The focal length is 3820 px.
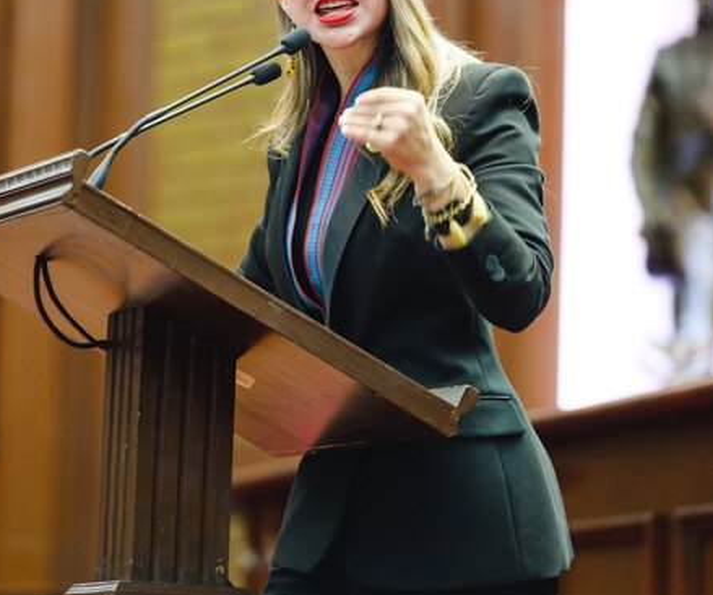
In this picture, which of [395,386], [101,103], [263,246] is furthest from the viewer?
[101,103]

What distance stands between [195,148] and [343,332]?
26.6ft

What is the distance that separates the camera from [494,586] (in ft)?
12.2

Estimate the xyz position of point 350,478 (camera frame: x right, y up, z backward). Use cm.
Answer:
(-1, -18, -387)

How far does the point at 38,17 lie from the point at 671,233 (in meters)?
2.53

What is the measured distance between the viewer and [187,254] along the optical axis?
11.2 feet

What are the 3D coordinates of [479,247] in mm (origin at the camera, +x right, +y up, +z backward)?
(113, 45, -3514)

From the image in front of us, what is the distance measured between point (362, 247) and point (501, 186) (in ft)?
0.55

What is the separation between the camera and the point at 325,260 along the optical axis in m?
3.89

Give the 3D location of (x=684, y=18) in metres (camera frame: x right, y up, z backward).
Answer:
(0.98, 0.83, -11.48)

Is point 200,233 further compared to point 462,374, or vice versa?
point 200,233

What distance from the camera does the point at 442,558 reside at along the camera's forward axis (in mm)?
3726

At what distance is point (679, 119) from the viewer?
11207 mm

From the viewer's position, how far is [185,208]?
1196 cm

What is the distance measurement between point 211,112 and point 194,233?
16.0 inches

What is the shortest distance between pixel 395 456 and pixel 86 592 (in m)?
0.40

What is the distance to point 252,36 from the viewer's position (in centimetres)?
1181

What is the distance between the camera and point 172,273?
11.2 ft

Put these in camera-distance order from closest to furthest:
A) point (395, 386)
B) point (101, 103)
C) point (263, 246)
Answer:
point (395, 386) < point (263, 246) < point (101, 103)

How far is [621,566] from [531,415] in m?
0.52

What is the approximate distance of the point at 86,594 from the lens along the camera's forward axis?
11.8 ft

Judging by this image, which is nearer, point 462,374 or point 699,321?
point 462,374

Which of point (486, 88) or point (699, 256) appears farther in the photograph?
point (699, 256)
